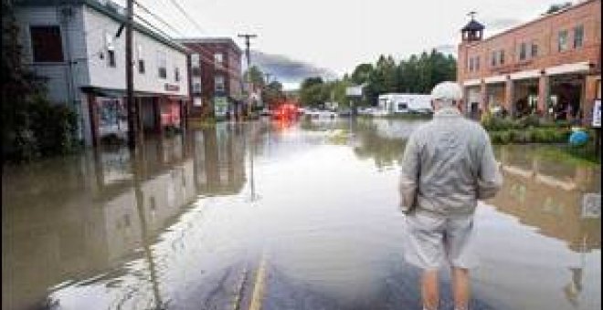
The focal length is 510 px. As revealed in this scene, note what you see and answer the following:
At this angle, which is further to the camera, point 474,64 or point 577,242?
point 474,64

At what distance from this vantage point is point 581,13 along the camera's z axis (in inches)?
1233

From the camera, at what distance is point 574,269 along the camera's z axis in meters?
5.87

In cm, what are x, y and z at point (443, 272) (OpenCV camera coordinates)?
(158, 130, 570)

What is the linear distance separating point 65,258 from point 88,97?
55.5ft

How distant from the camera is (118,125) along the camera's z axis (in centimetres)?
2716

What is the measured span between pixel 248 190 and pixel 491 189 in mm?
8269

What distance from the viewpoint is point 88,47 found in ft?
71.1

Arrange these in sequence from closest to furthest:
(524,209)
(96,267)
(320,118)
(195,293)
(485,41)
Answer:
1. (195,293)
2. (96,267)
3. (524,209)
4. (485,41)
5. (320,118)

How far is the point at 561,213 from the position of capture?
8875 mm

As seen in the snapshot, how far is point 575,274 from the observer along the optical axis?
566cm

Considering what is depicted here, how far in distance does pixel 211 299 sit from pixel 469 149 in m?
2.86

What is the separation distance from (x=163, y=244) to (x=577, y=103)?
3978cm

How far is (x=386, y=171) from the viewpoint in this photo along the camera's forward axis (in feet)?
47.0

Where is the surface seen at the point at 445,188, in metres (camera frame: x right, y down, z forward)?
(1.11, 0.26, 3.96)

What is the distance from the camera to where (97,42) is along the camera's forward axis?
898 inches

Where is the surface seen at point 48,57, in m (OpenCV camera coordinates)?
(-10.61, -4.09, 21.55)

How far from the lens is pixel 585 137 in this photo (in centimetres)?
1855

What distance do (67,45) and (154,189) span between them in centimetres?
1237

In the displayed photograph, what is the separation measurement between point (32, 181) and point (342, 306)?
11.3 metres

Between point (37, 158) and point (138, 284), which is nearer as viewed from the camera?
point (138, 284)

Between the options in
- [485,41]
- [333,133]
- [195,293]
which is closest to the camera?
[195,293]

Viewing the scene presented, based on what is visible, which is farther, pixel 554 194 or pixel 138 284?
pixel 554 194
